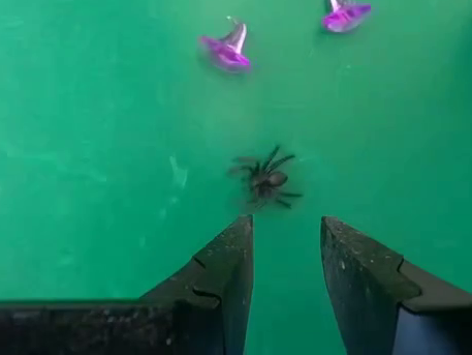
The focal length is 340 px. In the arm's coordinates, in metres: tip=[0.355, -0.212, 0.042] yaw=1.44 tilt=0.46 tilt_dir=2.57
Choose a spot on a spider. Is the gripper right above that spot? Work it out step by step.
Spider: pixel (265, 179)
Where the gripper would land: (261, 219)
Offset right in the image ≈ 0.002 m
Offset up in the image ≈ 0.018 m
Image right, in the arm's axes = (cos(yaw), sin(yaw)) = (cos(1.44), sin(1.44)) = (0.130, 0.991)
Image up, in the arm's axes = (-sin(yaw), cos(yaw)) = (-0.991, 0.130)
Move = offset right × image right + offset up × image up = 0.002 × (0.130, 0.991) + 0.018 × (-0.991, 0.130) = (-0.018, 0.004) m
New position = tip + move = (0.355, -0.212) + (-0.018, 0.004) = (0.337, -0.208) m
Length of the move = √((-0.018)² + 0.004²) = 0.018 m
Lined up (within 0.02 m)? 0.018 < 0.02, so yes
